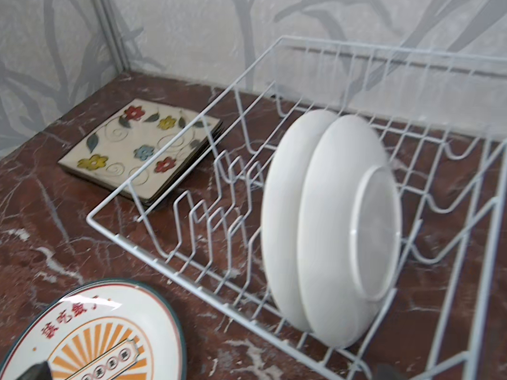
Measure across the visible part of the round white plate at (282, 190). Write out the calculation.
Actual size ≈ 15.8 cm
Edges: (280, 311), (305, 113)
Apparent size = sqrt((305 - 280)^2 + (311 - 113)^2) = 200 px
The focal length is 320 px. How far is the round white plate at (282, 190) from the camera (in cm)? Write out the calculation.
Depth = focal length * actual size / apparent size = 320 * 15.8 / 200 = 25.3 cm
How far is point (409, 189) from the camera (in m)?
0.439
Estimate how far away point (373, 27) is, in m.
0.517
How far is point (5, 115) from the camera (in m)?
0.705
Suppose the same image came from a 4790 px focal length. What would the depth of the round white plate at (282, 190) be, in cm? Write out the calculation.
Depth = focal length * actual size / apparent size = 4790 * 15.8 / 200 = 378.4 cm
